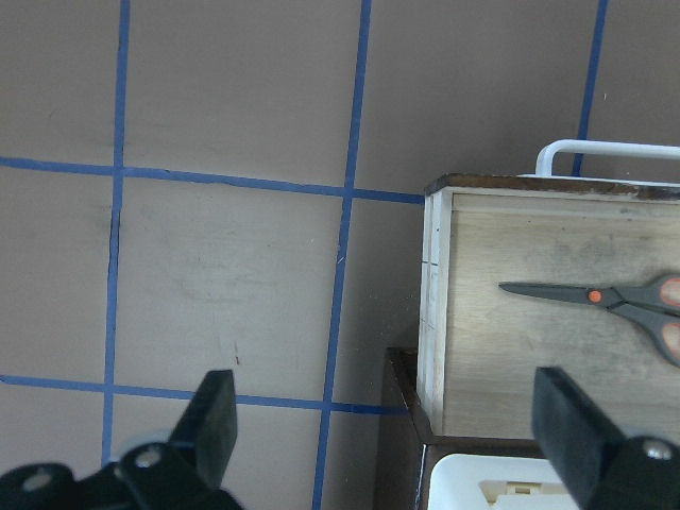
Input: On which side, left or right, of the fingers is the scissors?
Options: right | left
Output: right
Input: What is the projected distance from the fingertips to the scissors along the approach direction?
Options: 257 mm | 121 mm
Output: 257 mm
